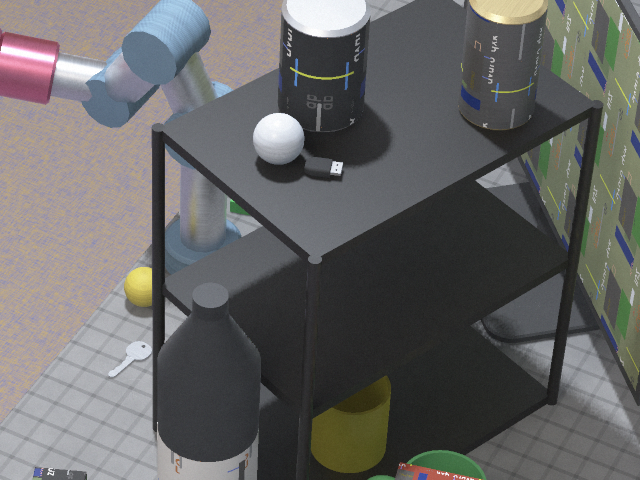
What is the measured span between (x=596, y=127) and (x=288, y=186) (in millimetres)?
292

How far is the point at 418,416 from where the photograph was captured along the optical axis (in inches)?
94.05

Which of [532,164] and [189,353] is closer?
[189,353]

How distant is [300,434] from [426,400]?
28.3 centimetres

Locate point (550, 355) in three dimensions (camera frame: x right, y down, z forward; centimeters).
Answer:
(22.7, 11.4, 247.3)

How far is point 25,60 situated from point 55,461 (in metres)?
0.461

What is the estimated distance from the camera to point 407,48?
2.218 meters

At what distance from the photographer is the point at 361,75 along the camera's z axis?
2105mm

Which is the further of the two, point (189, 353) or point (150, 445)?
point (150, 445)

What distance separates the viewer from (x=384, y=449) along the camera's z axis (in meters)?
2.346

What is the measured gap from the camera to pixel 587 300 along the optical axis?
7.952 ft

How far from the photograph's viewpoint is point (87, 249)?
3.911m

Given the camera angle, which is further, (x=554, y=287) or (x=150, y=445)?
(x=554, y=287)

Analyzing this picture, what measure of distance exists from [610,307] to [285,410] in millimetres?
323

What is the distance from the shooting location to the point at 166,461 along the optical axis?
7.107 ft

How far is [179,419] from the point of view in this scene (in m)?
2.115

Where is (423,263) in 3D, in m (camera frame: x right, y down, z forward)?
(0.094, 0.021, 2.281)
